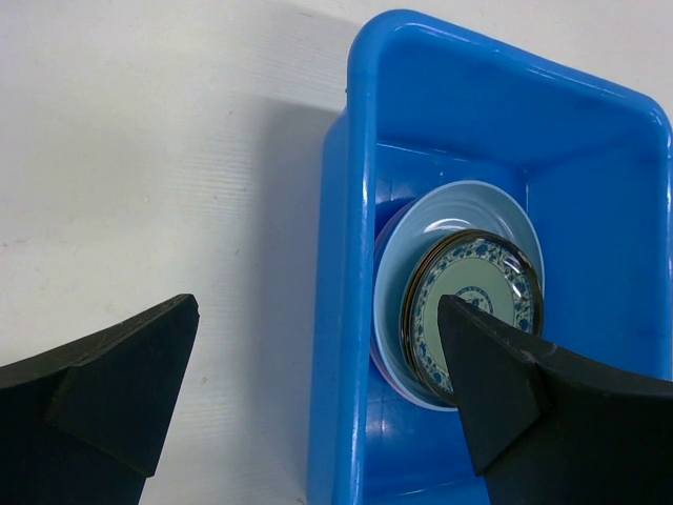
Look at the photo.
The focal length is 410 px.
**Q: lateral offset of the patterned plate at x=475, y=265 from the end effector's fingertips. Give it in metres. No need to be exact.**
0.13 metres to the right

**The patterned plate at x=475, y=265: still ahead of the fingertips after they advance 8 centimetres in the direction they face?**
Yes

